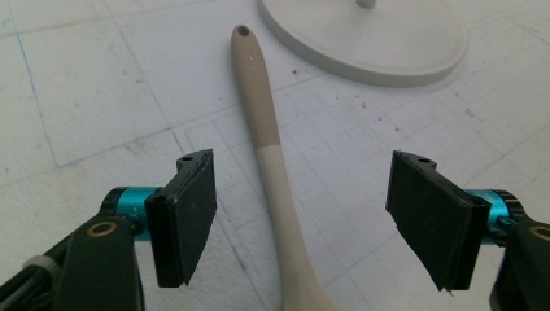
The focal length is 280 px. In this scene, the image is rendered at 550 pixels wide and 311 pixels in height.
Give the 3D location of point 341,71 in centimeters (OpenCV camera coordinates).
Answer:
(5.4, -6.7, 22.7)

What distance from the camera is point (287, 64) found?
229 mm

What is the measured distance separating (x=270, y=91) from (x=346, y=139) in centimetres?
6.3

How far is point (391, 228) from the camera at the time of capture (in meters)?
0.164

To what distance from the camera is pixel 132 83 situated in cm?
19.6

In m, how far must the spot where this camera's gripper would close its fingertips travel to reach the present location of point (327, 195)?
0.064

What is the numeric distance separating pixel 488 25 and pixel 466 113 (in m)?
0.163

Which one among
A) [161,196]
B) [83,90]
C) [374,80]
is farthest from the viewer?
[374,80]

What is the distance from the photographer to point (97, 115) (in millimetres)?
178

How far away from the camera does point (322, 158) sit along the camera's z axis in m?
0.184

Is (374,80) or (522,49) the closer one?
(374,80)

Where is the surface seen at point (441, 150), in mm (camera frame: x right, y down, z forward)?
(120, -3, 202)

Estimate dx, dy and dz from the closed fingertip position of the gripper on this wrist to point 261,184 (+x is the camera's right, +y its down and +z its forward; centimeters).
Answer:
(-1.8, 1.0, 5.5)

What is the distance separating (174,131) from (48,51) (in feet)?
0.385

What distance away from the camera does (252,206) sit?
6.30 inches

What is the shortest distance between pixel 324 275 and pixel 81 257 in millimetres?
119

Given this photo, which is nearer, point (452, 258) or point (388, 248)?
point (452, 258)

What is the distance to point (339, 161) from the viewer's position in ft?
0.608

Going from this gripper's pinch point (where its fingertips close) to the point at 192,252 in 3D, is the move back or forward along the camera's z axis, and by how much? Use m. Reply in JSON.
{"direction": "back", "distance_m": 0.034}

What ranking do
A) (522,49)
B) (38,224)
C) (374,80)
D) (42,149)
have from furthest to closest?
(522,49)
(374,80)
(42,149)
(38,224)

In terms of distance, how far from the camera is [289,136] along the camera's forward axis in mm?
191

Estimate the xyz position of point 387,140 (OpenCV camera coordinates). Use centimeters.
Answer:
(8.0, -1.1, 20.1)

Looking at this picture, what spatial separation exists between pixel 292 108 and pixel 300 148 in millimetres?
35

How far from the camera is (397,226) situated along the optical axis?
10.2cm

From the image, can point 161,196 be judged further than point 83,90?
No

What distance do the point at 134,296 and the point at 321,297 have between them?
11.4 centimetres

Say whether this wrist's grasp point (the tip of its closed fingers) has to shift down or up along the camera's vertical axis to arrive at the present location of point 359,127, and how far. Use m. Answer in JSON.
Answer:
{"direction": "up", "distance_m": 0.028}
